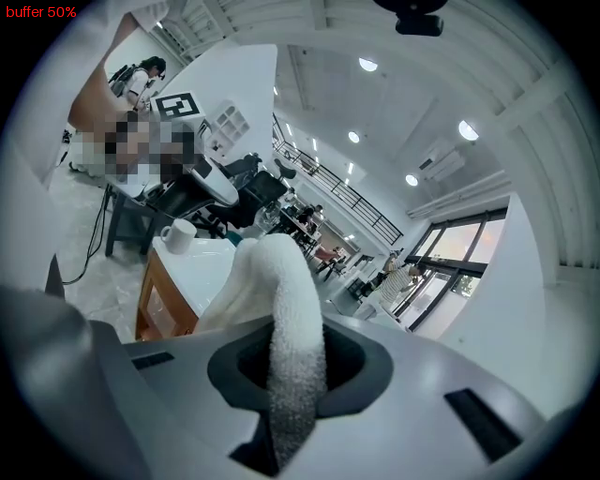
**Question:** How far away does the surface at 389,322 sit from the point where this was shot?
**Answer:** 1.27 m

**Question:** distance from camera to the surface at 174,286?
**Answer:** 0.37 m

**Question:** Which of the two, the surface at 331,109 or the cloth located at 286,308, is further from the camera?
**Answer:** the surface at 331,109

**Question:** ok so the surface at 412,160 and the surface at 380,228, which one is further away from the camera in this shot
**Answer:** the surface at 380,228

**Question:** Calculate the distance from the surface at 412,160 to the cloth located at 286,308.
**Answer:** 5.99 m

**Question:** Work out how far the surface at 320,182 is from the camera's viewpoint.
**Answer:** 6.20 m

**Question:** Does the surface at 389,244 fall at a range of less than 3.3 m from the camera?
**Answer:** no

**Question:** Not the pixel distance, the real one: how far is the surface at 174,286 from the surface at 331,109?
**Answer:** 6.49 m

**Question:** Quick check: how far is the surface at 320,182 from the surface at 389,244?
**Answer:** 4.17 m

